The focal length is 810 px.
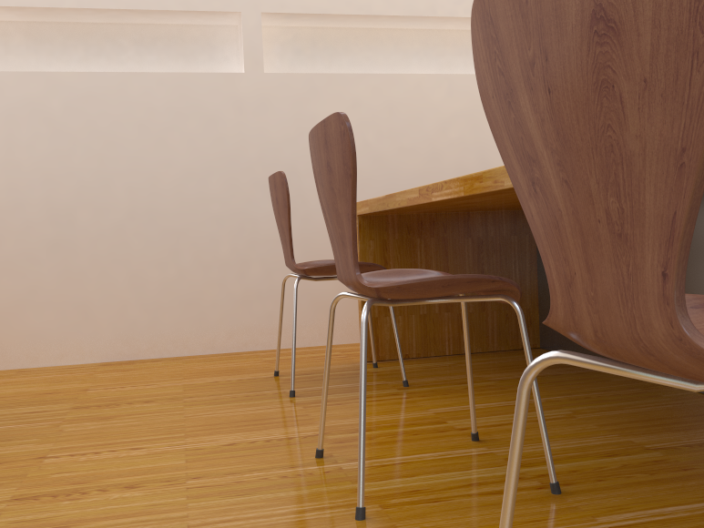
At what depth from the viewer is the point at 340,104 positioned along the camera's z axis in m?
3.61

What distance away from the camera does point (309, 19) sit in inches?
144

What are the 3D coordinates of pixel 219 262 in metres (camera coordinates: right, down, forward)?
(-0.57, -0.01, 3.51)

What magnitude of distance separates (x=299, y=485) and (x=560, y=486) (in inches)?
19.4

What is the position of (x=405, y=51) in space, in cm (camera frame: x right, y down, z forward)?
(26, -102, 389)

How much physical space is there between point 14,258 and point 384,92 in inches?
68.0

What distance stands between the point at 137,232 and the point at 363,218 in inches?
40.4

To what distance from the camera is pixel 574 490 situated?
144 cm

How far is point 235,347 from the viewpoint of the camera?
3.53m

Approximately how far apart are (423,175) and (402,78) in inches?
17.5

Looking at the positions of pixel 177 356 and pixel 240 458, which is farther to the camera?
pixel 177 356

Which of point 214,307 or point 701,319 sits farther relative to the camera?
point 214,307

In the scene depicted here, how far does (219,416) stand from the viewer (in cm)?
223

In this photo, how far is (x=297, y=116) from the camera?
3.57 m

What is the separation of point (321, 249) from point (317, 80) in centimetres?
75

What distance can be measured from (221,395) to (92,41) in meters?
1.89

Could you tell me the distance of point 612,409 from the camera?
81.4 inches

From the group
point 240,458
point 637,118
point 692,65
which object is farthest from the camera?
point 240,458

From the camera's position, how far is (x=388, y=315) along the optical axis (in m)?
3.07

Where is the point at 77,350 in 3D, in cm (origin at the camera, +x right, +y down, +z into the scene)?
(-114, 36, 340)

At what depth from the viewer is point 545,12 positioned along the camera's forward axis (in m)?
0.58

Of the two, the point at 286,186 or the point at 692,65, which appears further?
the point at 286,186

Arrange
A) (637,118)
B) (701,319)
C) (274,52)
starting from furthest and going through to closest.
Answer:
1. (274,52)
2. (701,319)
3. (637,118)
